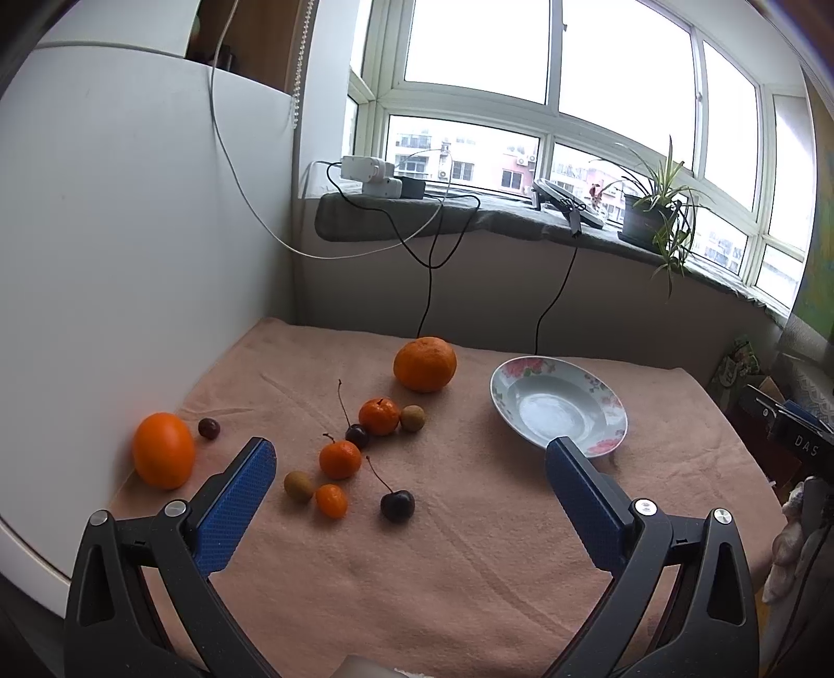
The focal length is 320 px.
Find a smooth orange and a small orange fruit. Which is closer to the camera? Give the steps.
Smooth orange: pixel (331, 500), depth ≈ 22.3 cm
Small orange fruit: pixel (427, 361), depth ≈ 35.8 cm
Compare the depths: 22.3 < 35.8
Closer to the camera: smooth orange
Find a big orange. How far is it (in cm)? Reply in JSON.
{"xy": [163, 443], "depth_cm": 20.3}
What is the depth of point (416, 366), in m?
0.36
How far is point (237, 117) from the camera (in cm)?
28.7
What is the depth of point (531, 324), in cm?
59.9
